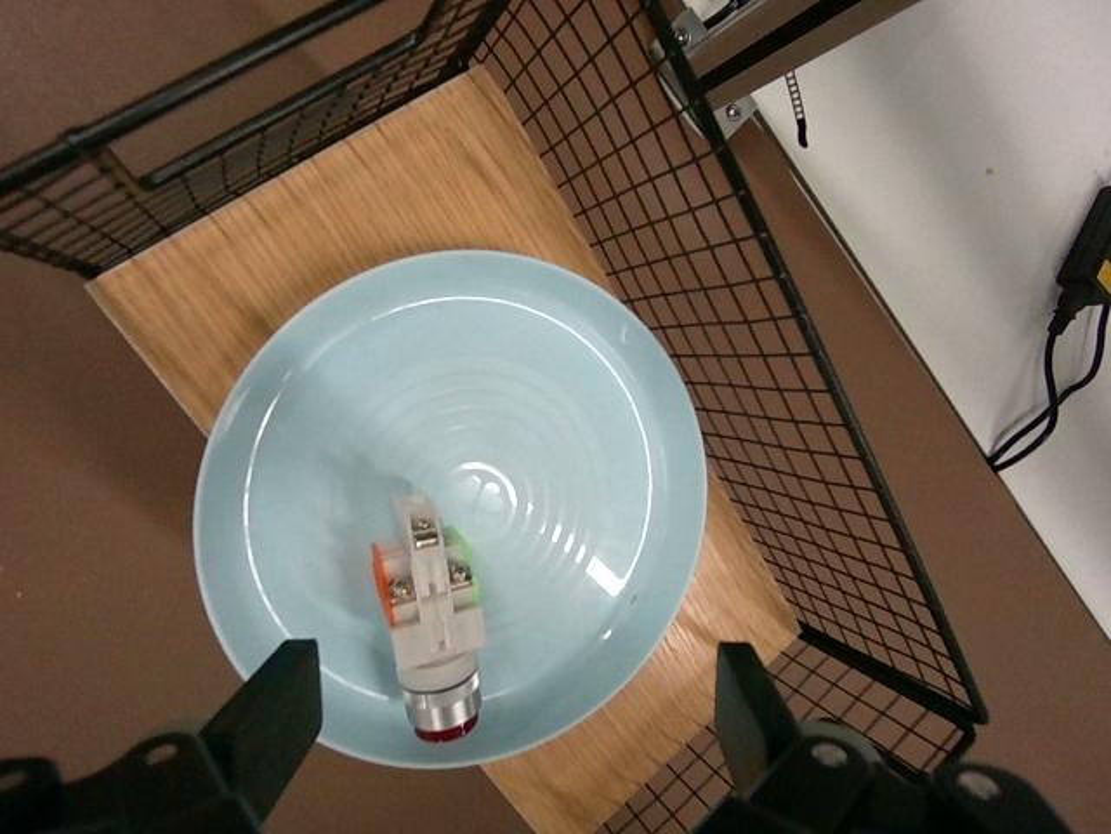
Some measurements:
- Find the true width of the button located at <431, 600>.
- Best guess: 2.9 cm.
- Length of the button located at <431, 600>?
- Probably 8.4 cm.
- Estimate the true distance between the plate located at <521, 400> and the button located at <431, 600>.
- roughly 8.1 cm
